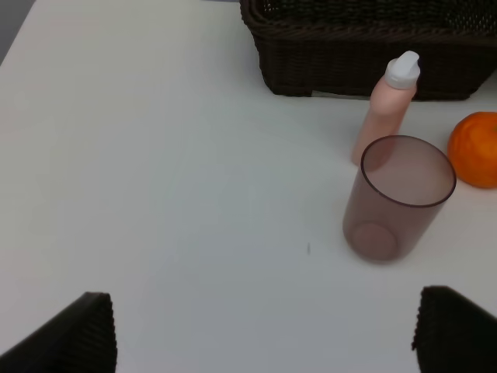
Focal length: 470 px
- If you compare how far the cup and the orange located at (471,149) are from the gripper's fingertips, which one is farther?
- The orange
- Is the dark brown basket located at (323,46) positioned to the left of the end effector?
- Nope
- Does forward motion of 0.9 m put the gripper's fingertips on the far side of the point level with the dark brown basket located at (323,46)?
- Yep
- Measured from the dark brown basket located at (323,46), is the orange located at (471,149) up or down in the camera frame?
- Down
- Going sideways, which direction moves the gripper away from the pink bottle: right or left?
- Left
